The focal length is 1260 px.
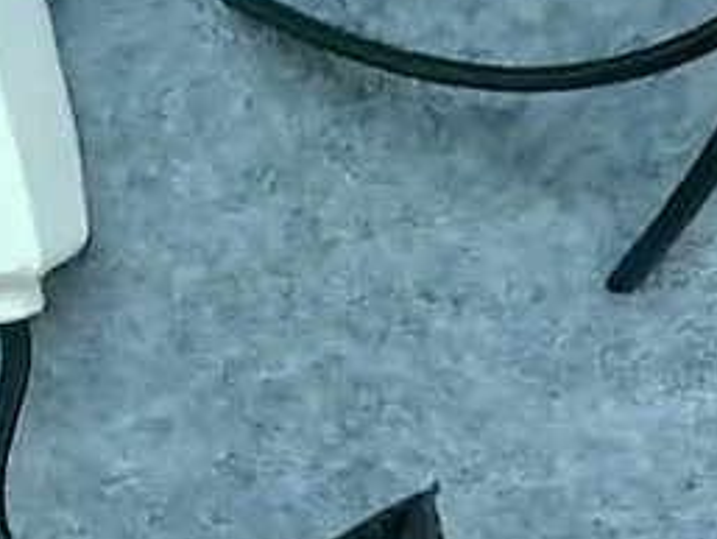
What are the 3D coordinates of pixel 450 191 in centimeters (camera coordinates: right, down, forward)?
(1.4, -1.2, 19.6)

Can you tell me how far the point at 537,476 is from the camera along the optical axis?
0.20 meters

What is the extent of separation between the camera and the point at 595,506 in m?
0.20

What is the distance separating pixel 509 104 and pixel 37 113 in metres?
0.07

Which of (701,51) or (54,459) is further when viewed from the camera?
(54,459)

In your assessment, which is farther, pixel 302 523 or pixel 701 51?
pixel 302 523

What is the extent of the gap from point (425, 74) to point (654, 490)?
75 mm

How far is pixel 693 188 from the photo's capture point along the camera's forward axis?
0.587ft

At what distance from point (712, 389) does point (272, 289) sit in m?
0.07

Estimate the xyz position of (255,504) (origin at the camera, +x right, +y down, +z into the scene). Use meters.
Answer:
(-0.018, 0.040, 0.216)

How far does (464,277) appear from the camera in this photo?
0.651 ft

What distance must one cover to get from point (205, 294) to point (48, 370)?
0.105ft

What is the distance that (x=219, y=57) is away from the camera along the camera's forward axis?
20.2 cm

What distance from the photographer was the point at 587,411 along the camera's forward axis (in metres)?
0.20

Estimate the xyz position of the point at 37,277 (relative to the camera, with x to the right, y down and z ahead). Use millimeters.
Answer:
(-49, 2, 204)

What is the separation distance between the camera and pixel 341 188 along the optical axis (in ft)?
0.66

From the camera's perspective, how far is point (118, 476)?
22.2 cm

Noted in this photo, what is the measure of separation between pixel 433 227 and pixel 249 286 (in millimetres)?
32

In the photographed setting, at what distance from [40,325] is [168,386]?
0.02 metres

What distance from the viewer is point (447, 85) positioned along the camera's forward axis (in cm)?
18.2
